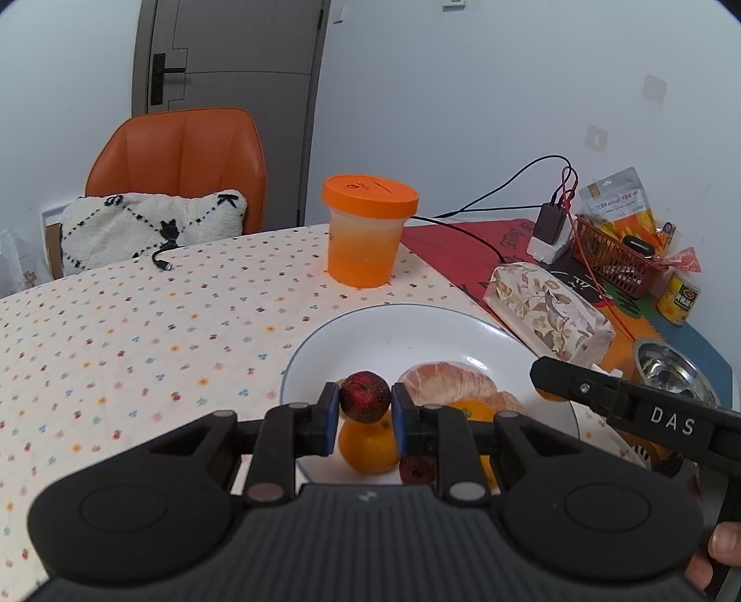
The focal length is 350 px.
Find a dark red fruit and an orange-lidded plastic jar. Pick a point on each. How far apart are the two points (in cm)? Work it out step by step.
Dark red fruit: at (364, 391), depth ≈ 15.0 cm
Orange-lidded plastic jar: at (369, 208), depth ≈ 32.1 cm
Offset across the image ≈ 13.4 cm
Depth offset = 32.1 - 15.0 = 17.1 cm
Straight-line distance = √(offset across the image² + depth offset²) = √(13.4² + 17.1²) = 21.7 cm
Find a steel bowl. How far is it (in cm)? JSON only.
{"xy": [660, 364], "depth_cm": 28.7}
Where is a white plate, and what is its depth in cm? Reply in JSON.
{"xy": [382, 339], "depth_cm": 28.1}
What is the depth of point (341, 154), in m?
1.427
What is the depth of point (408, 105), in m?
1.032
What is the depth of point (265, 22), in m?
1.106
